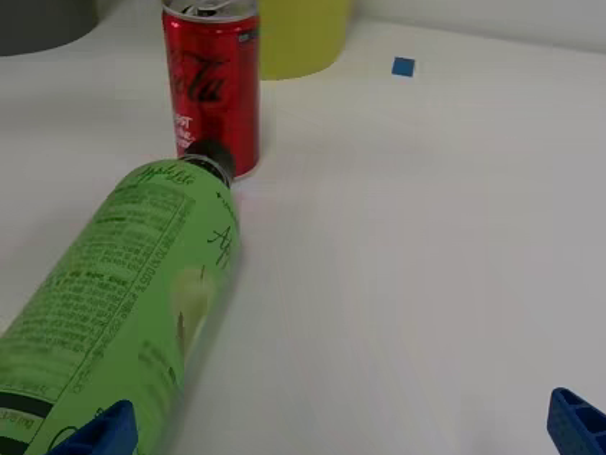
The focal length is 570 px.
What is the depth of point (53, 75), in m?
0.439
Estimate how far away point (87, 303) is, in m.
0.193
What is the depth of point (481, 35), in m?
0.589
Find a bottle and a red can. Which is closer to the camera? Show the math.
Bottle: pixel (133, 298), depth ≈ 20.1 cm
Red can: pixel (212, 46), depth ≈ 29.5 cm
Comparison: 20.1 < 29.5
Closer to the camera: bottle
